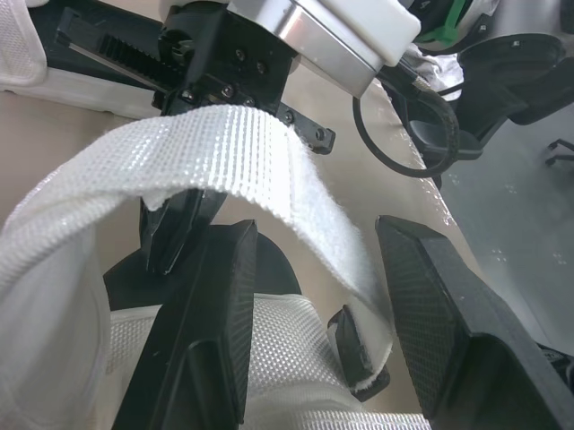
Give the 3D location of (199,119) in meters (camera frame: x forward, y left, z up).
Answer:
(0.070, 0.018, 0.019)

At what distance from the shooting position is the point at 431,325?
6.5 centimetres

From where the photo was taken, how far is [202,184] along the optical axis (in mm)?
61

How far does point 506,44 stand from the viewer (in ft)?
0.734

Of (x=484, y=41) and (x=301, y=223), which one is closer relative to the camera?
(x=301, y=223)

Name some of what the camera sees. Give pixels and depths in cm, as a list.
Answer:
- white woven strap (224, 152): 6.5 cm

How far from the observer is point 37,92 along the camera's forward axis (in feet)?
0.624

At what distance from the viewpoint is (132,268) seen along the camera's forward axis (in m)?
0.138

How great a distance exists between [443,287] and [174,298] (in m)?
0.047

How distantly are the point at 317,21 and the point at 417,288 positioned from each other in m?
0.081

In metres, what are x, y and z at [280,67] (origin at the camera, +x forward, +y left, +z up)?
(0.128, 0.003, 0.053)

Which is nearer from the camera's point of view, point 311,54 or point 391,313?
point 391,313

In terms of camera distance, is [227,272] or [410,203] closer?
[227,272]

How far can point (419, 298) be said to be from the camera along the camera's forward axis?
0.069m

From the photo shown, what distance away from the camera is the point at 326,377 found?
0.103m

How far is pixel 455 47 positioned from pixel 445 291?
227mm

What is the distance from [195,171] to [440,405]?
60 mm

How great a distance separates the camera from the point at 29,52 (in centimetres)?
16.5
